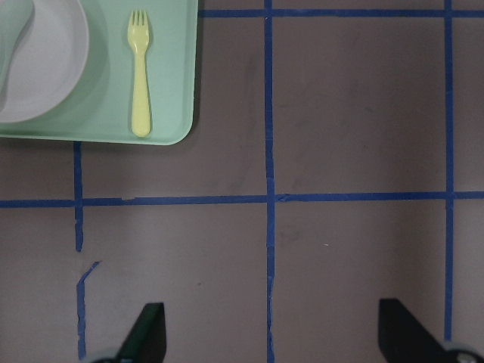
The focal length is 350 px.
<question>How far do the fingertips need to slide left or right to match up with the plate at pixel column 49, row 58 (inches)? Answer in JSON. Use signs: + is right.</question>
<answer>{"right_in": -10}</answer>
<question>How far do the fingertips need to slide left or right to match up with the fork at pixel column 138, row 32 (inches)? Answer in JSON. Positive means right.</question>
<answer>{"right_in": -6}</answer>
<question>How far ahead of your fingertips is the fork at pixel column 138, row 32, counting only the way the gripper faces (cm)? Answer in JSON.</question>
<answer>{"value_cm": 29}</answer>
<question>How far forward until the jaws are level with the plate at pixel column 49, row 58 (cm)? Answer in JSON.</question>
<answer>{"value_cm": 29}</answer>
